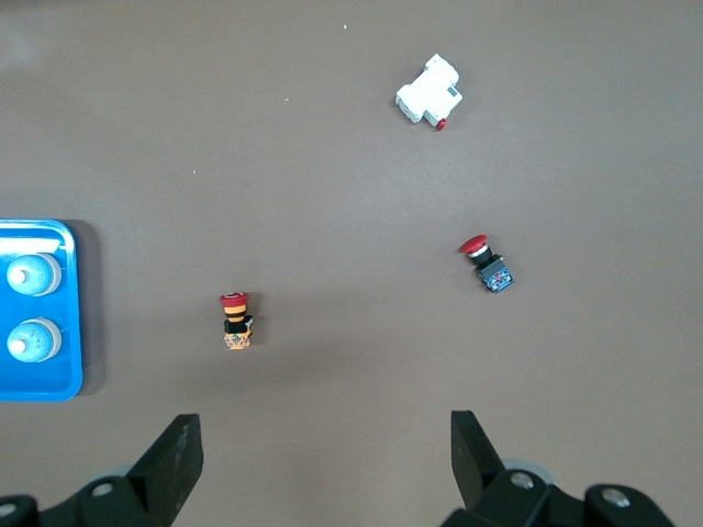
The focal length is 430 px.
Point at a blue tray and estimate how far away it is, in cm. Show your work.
Pixel: (55, 379)
Endpoints: (41, 220), (41, 401)
Size in pixels = 401 - 220 = 181 px
Physical size ≈ 26.3 cm
Depth = focal length × physical size / size in pixels = 430 × 26.3 / 181 = 62.5 cm
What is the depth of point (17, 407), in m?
0.651
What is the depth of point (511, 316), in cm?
61.3
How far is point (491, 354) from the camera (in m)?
0.619
